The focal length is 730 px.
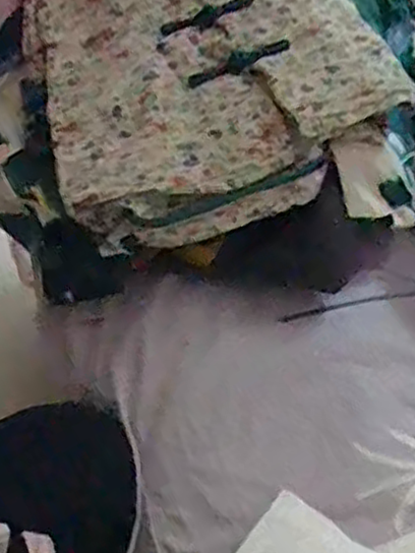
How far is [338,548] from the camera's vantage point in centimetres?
52.7

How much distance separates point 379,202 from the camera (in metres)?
0.628

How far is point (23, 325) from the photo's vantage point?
120.6cm

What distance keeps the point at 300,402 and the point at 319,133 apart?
209mm

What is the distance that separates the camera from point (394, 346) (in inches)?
25.06

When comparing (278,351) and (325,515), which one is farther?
(278,351)

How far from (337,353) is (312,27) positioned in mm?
275

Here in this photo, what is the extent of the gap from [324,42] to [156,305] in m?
0.258

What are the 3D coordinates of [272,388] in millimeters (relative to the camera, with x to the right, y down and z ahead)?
(52, 93, 604)

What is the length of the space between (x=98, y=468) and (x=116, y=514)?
41 millimetres

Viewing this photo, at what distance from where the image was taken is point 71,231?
2.052 feet

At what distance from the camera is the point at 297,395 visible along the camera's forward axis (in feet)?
1.969

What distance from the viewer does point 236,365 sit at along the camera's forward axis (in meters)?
0.613

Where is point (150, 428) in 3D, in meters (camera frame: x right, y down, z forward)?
(-0.048, 0.128, 0.605)

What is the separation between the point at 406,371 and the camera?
2.053ft

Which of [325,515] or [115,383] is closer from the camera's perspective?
[325,515]

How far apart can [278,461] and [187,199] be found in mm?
217

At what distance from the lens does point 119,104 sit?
0.608 m

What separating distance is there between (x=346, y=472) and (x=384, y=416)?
0.059 meters

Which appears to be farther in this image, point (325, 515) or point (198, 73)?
point (198, 73)

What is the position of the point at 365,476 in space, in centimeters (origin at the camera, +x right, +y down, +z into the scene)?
(12.0, 15.4, 56.9)
